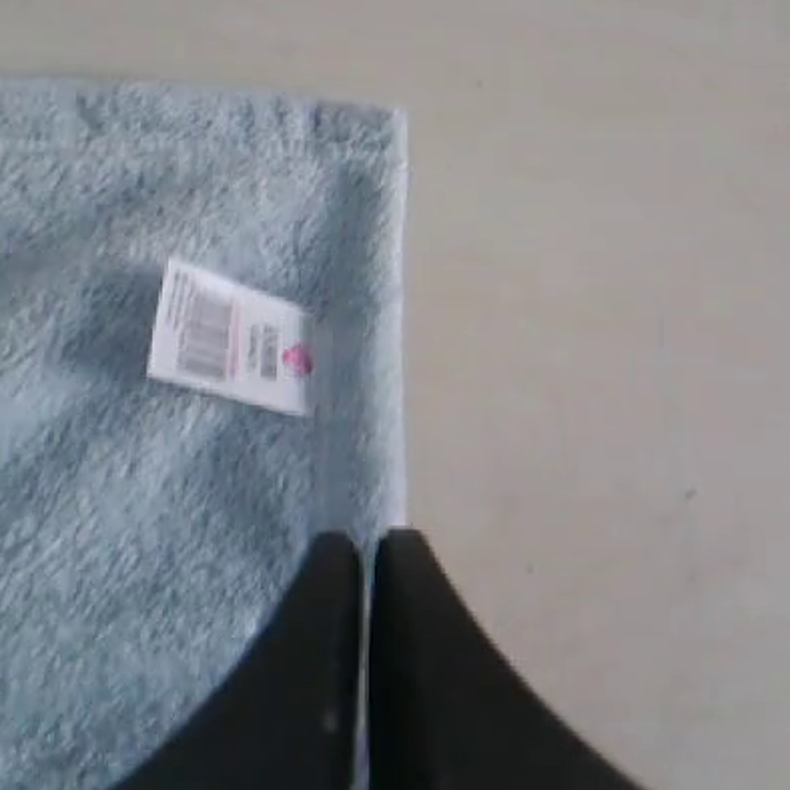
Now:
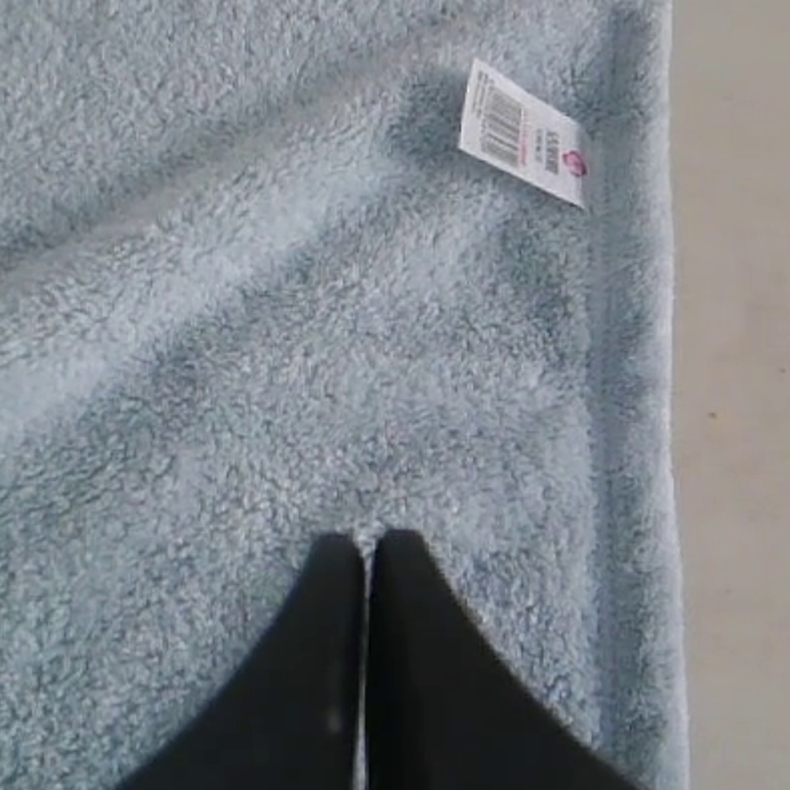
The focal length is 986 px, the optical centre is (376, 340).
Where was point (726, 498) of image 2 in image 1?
hidden
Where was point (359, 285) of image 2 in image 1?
[35, 540]
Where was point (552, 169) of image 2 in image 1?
[269, 374]
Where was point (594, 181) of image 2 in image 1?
[321, 379]
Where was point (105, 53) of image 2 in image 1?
out of view
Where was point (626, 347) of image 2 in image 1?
hidden
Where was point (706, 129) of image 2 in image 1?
[441, 298]
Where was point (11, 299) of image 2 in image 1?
out of view
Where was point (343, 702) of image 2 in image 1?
on the gripper
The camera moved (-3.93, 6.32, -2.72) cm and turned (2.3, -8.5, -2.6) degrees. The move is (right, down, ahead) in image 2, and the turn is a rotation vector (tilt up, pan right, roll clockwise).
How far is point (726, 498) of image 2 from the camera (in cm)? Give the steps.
Match in image 1: hidden, so can't triangulate
Estimated depth ≈ 25.4 cm
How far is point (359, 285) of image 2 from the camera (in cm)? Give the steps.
Match in image 1: (35, 540)
Lens distortion: small
With the camera's turn undone = (35, 540) rotated by (-2.3, 8.5, 2.6) degrees = (181, 561)
Disparity in y = 561 − 285 = 276 px
Pixels from centre = 561 − 340 = 221 px
Depth = (focal length × move down − pixels from centre × move ahead) / disparity = (986 × 6.32 − 221 × (-2.72)) / 276 = (6231.52 − (-601.12)) / 276 = 6832.64 / 276 = 24.8 cm
